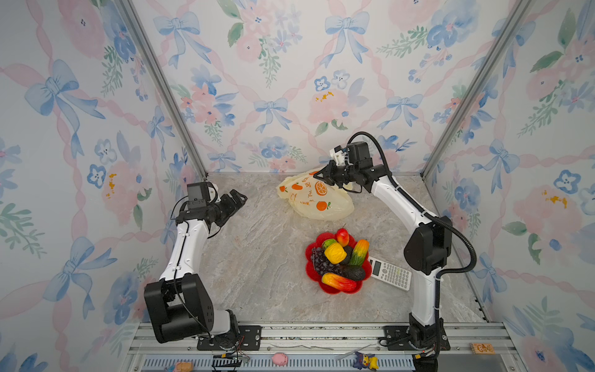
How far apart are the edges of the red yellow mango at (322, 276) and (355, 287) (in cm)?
12.2
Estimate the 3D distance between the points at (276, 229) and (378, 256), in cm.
44.7
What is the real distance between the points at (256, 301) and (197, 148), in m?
0.79
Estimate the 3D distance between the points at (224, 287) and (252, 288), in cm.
10.4
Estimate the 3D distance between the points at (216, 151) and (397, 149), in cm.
92.5
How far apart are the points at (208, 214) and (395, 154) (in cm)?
97.7
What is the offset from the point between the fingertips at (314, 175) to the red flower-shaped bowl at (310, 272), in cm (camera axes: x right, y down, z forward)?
-1.2, 36.3, -1.4
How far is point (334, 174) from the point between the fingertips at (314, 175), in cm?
10.7
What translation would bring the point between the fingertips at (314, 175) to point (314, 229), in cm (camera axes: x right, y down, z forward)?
1.1, 22.5, 15.4
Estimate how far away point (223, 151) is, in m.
1.18
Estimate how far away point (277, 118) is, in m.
1.04
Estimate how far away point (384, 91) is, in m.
0.95
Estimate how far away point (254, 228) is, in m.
1.03
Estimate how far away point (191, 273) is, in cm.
44.7
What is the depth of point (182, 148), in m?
1.08
